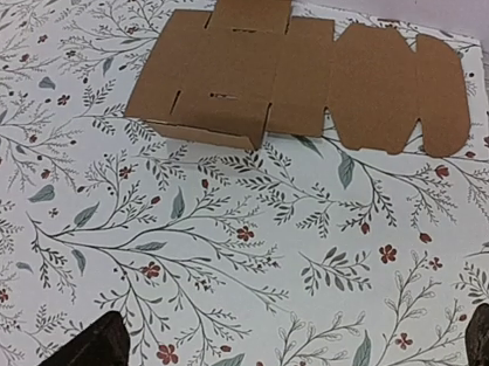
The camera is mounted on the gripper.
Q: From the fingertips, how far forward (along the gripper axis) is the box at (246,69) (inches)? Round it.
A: roughly 15 in
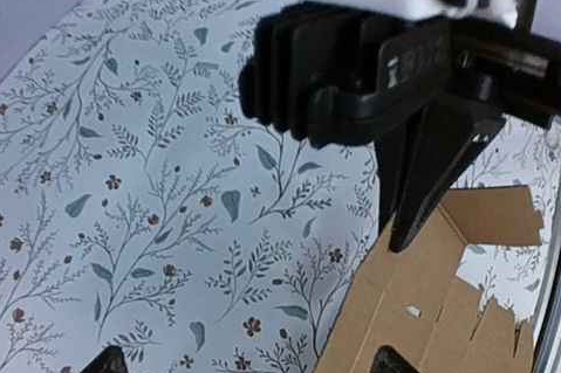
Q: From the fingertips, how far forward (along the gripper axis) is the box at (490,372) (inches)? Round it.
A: roughly 5 in
